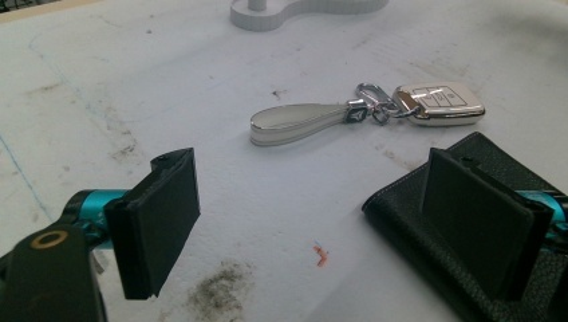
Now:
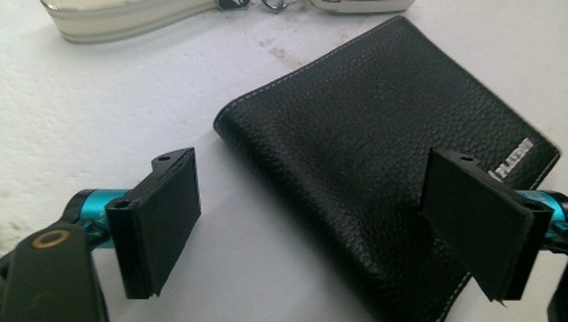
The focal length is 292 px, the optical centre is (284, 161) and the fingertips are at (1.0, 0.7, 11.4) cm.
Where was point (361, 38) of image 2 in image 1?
[452, 148]
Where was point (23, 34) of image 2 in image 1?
[229, 139]
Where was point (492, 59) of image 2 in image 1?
[553, 162]
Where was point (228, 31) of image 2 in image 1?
[352, 138]
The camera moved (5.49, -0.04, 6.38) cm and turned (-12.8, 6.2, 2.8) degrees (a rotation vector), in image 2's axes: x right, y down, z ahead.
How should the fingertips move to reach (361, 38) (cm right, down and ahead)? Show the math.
Match in image 1: (452, 148)
Lens distortion: small
With the camera's turn undone = (452, 148) rotated by (12.8, -6.2, -2.8) degrees = (415, 76)
Shift in x = 415 - 361 = 54 px
Pixels from centre = 415 - 284 = 131 px
Depth = (focal length · move right - pixels from centre · move ahead) / shift = (292 · 5.49 - 131 · 6.38) / 54 = (1603.08 - 835.78) / 54 = 767.3 / 54 = 14.2 cm
Right of the camera = (x - centre x) · depth / focal length = (361 - 284) · 14.2 / 292 = 3.7 cm
Down from the camera = (y - centre y) · depth / focal length = (38 - 161) · 14.2 / 292 = -6.0 cm
Offset = (right, down, depth) - fingertips = (3.7, -6.0, 14.2) - (1.0, 0.7, 11.4) = (2.7, -6.7, 2.8) cm
Between the fingers? no
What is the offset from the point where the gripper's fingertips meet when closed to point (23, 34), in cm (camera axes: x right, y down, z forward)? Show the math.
Match in image 1: (229, 139)
Lens distortion: small
With the camera's turn undone = (229, 139) rotated by (12.8, -6.2, -2.8) degrees = (189, 73)
Shift in x = 189 - 23 = 166 px
Pixels from centre = 189 - 284 = -95 px
Depth = (focal length · move right - pixels from centre · move ahead) / shift = (292 · 5.49 - (-95) · 6.38) / 166 = (1603.08 - (-606.1)) / 166 = 2209.18 / 166 = 13.3 cm
Right of the camera = (x - centre x) · depth / focal length = (23 - 284) · 13.3 / 292 = -11.9 cm
Down from the camera = (y - centre y) · depth / focal length = (34 - 161) · 13.3 / 292 = -5.8 cm
Offset = (right, down, depth) - fingertips = (-11.9, -5.8, 13.3) - (1.0, 0.7, 11.4) = (-12.9, -6.5, 1.9) cm
Between the fingers? no
